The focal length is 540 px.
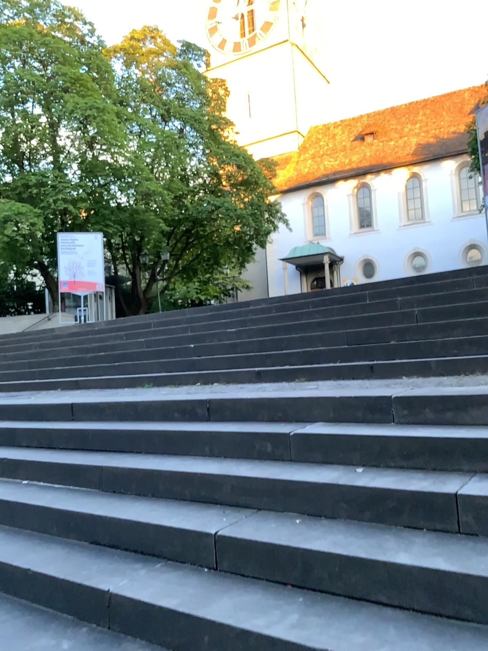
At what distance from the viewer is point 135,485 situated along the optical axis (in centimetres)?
289

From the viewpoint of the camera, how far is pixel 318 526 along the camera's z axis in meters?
2.13

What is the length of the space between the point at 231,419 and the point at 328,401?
611mm

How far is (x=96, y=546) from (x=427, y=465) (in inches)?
60.4

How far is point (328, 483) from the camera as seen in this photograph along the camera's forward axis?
7.53 feet

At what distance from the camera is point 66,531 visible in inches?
106

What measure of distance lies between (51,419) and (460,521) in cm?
317

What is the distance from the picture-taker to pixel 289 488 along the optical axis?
2381 mm

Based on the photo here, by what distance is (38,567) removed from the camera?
2338 mm

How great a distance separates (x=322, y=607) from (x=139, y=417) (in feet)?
7.57

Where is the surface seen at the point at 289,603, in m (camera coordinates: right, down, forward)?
(0.15, 0.94, 1.79)

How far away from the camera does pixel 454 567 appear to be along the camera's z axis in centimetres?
164

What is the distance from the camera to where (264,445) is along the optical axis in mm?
2846

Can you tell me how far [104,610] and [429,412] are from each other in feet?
5.68

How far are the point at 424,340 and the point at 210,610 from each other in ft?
11.0

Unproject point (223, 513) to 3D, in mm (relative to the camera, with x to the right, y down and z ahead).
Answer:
(-86, 870, 2424)

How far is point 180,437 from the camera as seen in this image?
10.7 ft

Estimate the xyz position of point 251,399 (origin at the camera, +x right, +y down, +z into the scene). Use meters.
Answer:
(0.05, 0.50, 3.36)
